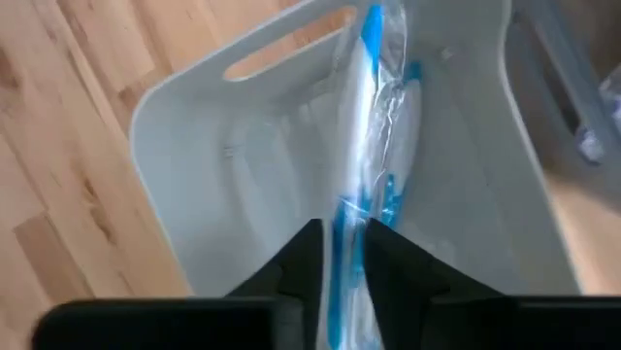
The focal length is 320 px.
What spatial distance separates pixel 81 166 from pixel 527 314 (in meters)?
0.27

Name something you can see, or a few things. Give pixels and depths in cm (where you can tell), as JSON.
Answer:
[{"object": "slot handle", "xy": [282, 44]}, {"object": "pale bin", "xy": [195, 195], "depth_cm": 14.3}, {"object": "blue toothbrush", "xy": [374, 117]}]

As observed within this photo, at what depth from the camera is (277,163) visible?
7.37 inches

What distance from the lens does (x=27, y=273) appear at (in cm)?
24.3

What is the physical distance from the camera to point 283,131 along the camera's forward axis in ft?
0.60

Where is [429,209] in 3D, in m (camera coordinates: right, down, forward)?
(0.062, 0.019, 0.173)

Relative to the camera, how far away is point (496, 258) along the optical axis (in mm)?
167

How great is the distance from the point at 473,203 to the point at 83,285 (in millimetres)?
277

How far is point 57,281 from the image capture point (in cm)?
23.9

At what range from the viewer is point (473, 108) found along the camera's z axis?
0.518 ft

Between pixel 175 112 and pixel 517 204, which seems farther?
pixel 517 204

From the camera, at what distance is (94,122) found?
0.21 metres

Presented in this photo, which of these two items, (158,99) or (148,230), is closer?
(158,99)

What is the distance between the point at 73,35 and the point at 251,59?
0.13 metres

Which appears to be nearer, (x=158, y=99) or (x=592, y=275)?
(x=158, y=99)

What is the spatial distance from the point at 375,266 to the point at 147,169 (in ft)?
0.29

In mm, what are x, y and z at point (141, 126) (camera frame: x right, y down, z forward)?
(-65, -18, 115)

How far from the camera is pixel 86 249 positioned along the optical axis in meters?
0.23
